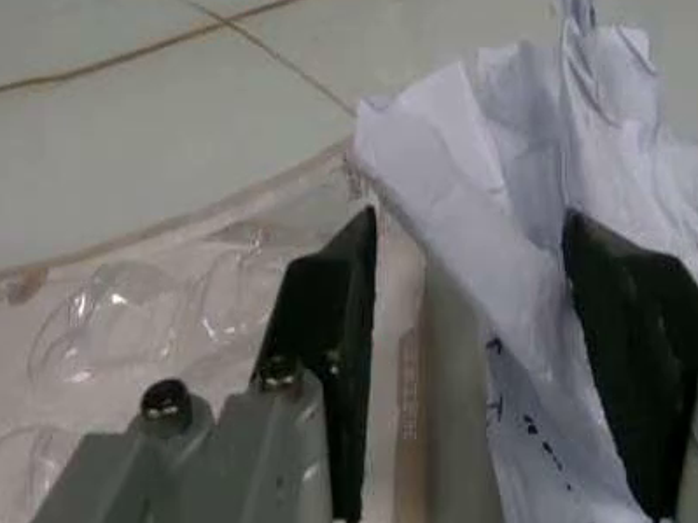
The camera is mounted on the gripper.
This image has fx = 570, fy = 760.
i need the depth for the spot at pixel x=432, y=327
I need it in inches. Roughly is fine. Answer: 7 inches
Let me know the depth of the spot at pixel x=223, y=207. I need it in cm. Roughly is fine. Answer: 22 centimeters
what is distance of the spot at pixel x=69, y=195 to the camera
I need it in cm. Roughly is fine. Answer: 24 centimeters
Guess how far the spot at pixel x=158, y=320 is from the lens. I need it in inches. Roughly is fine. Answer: 8 inches
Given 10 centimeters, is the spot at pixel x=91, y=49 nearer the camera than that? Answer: no
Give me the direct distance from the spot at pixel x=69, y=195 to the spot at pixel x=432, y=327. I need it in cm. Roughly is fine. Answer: 16 centimeters
